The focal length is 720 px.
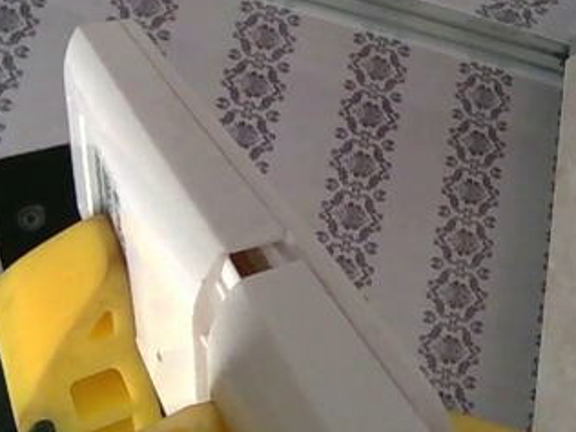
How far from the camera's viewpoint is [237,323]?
8.7cm

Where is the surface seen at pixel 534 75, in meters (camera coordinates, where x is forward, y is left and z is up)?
(0.854, -0.302, 0.172)

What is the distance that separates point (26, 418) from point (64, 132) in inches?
25.44

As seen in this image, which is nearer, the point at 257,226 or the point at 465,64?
the point at 257,226

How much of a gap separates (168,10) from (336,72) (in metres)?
0.199

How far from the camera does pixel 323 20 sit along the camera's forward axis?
82.1 centimetres

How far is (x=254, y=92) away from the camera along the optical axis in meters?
0.790

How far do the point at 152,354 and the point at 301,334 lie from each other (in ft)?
0.181

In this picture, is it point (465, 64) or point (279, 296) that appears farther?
point (465, 64)

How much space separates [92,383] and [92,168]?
42mm

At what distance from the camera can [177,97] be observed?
0.128m

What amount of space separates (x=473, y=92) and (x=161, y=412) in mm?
758

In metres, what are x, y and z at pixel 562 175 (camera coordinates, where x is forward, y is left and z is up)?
(0.750, -0.293, 0.043)

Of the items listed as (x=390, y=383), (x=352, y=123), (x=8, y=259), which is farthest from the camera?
(x=352, y=123)

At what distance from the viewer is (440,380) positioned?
0.767 m

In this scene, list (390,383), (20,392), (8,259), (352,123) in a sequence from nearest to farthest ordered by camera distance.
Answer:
(390,383)
(20,392)
(8,259)
(352,123)

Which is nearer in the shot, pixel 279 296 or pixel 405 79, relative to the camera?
pixel 279 296

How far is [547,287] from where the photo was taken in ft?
2.403

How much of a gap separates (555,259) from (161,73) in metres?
0.666

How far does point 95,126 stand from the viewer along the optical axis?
0.137 m

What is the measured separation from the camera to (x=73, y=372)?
0.447 feet

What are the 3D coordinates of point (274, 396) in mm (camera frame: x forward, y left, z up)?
(80, 1, -20)

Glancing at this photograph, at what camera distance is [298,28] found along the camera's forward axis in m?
0.814
